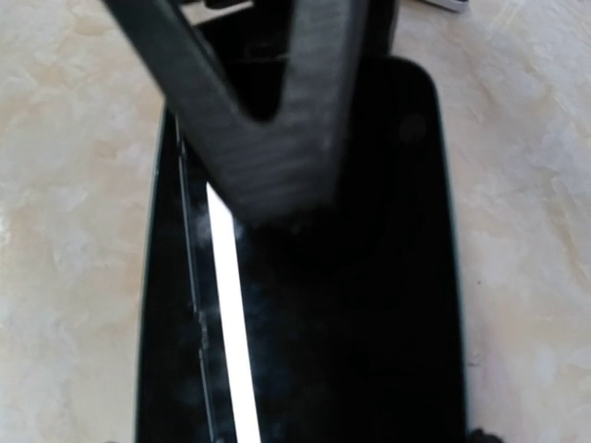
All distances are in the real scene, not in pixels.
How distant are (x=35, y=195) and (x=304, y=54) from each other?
0.453 ft

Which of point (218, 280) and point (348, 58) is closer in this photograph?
point (348, 58)

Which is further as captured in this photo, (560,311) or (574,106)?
(574,106)

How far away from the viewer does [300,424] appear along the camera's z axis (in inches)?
3.61

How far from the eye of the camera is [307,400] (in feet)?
0.306

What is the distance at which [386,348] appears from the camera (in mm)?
95

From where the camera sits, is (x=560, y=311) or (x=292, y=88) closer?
(x=292, y=88)

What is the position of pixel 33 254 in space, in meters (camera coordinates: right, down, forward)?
(-0.091, 0.012, 0.155)

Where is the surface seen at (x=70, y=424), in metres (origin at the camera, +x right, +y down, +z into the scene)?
(-0.069, 0.063, 0.132)

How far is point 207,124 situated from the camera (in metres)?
0.074

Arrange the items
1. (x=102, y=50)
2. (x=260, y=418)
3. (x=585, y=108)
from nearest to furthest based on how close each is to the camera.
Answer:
1. (x=260, y=418)
2. (x=102, y=50)
3. (x=585, y=108)

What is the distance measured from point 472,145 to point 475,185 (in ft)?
0.084

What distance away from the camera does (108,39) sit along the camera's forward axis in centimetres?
21.1

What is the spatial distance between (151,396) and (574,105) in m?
0.306

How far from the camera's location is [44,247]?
6.17 inches

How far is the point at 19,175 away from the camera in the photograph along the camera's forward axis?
167 mm

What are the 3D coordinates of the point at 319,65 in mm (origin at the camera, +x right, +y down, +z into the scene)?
(4, -24, 70)

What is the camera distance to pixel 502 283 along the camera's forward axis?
0.640 ft

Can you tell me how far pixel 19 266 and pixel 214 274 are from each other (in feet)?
0.300

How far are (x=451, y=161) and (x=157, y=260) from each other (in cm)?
16.4

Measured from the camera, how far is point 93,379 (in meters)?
0.140

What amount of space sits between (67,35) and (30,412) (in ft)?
0.560

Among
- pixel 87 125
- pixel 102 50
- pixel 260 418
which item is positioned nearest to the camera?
pixel 260 418
